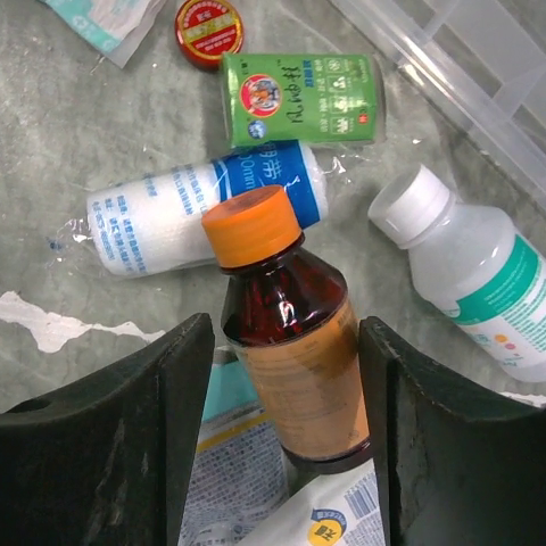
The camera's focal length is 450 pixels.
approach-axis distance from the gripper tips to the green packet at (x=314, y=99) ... 7.1 cm
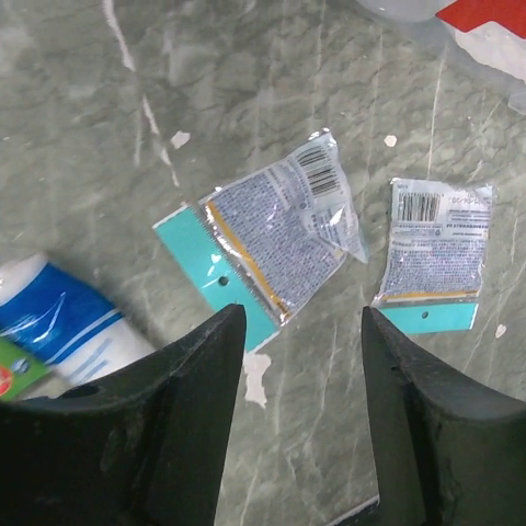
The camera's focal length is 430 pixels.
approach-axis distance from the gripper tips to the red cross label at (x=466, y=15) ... 12.7 cm
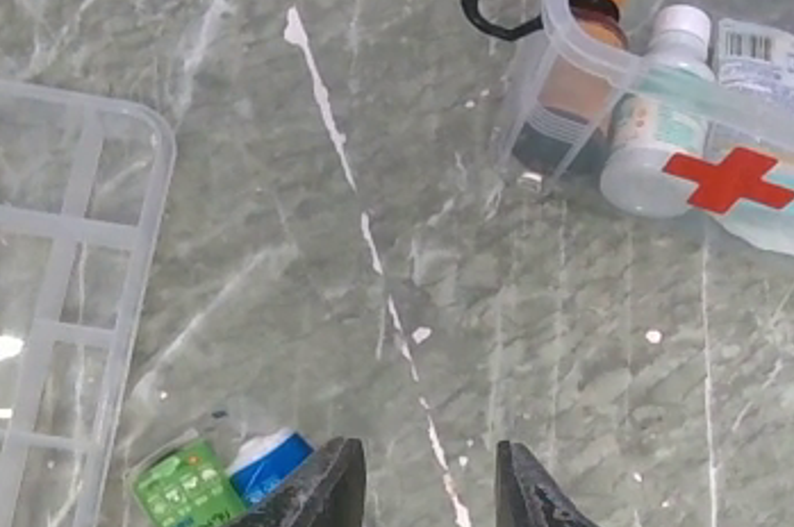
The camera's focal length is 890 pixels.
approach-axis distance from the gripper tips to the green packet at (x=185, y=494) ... 9.9 cm
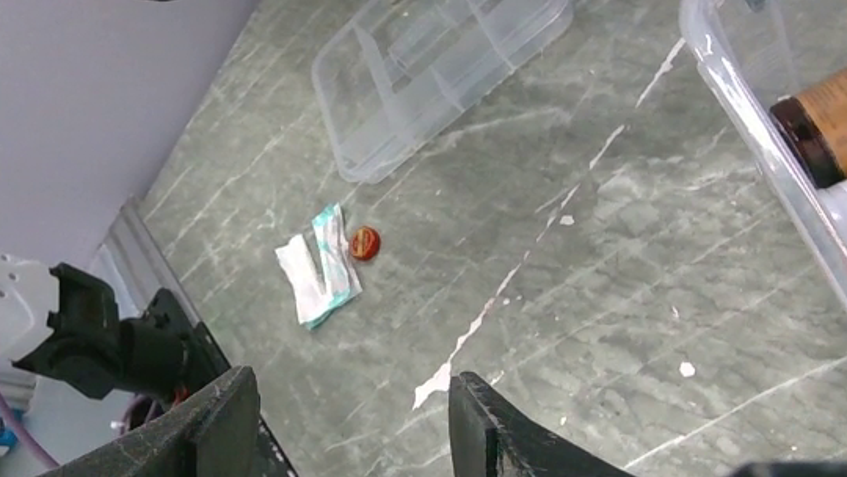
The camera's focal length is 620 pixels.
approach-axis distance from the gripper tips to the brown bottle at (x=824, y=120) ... 13.6 cm
